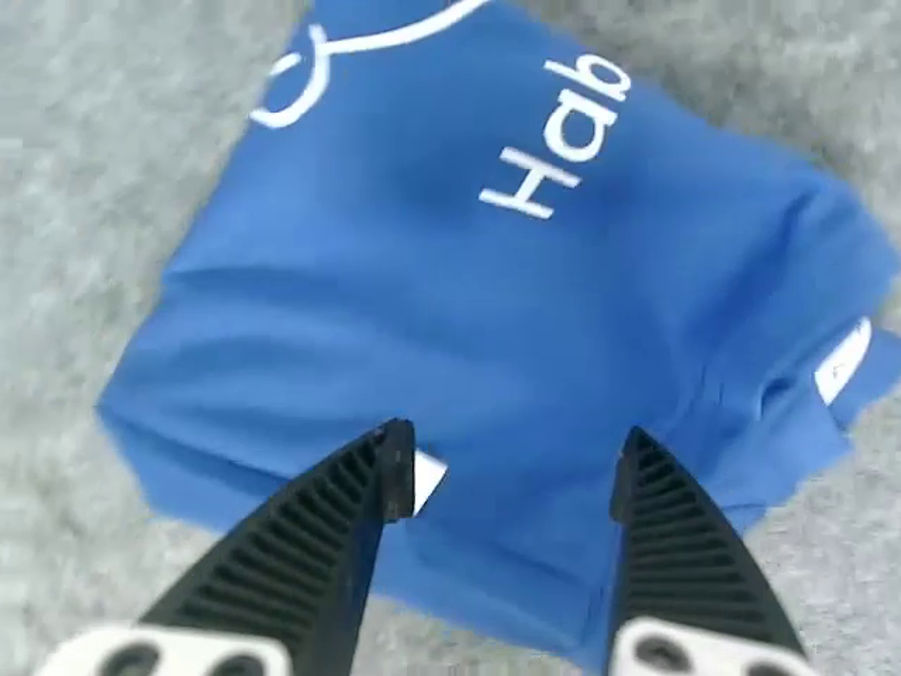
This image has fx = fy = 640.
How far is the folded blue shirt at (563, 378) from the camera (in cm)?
17.1
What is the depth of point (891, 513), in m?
0.188
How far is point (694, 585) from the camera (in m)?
0.086
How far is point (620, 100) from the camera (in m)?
0.155
